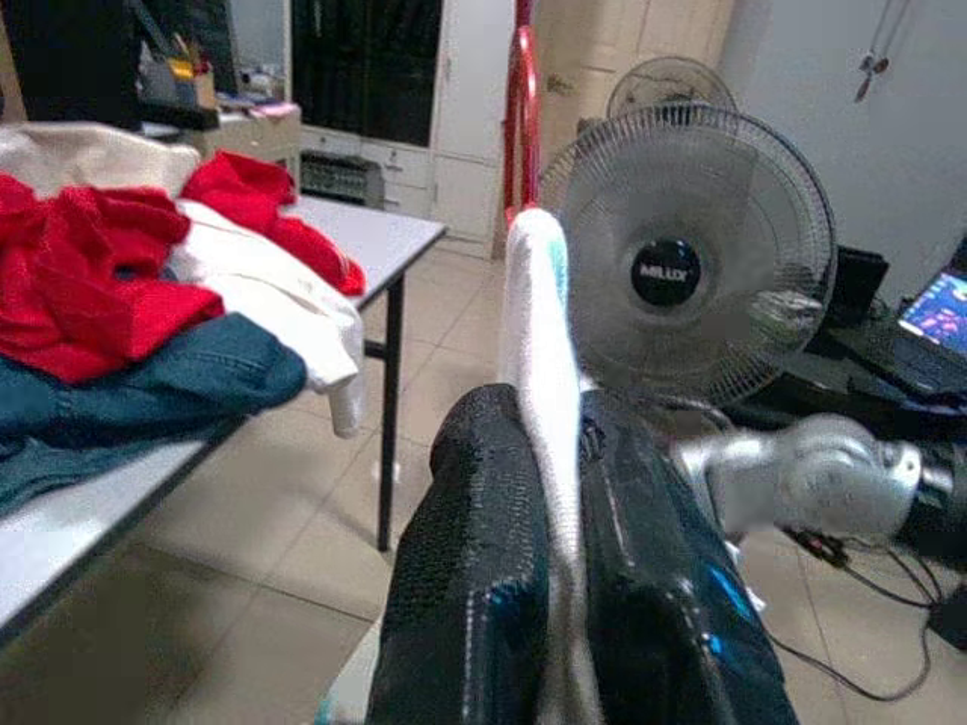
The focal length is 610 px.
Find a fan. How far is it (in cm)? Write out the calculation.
Position in the image: (692, 212)
Edges: (662, 106), (731, 400)
Size in pixels = sqrt((731 - 662)**2 + (400 - 106)**2) = 302 px
Actual size ~ 47.2 cm
Depth = focal length * actual size / size in pixels = 610 * 47.2 / 302 = 95.3 cm
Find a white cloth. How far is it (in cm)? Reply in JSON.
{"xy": [260, 280], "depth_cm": 58.1}
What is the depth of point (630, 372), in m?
1.033
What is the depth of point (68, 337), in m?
0.411
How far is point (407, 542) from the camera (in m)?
0.068
